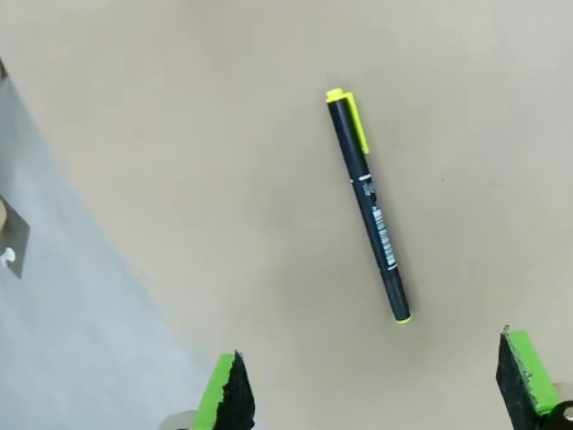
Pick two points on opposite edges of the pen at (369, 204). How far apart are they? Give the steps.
Physical span ≈ 13.6 cm
Edges: (337, 88), (403, 322)
Span in pixels = sqrt((403 - 337)^2 + (322 - 88)^2) = 243 px
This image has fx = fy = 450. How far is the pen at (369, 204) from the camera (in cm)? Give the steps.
Depth = focal length * physical span / span in pixels = 450 * 13.6 / 243 = 25.2 cm
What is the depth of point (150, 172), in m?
0.273
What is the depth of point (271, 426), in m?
0.313
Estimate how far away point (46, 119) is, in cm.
27.8
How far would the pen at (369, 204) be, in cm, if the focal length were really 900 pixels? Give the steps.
Depth = focal length * physical span / span in pixels = 900 * 13.6 / 243 = 50.4 cm
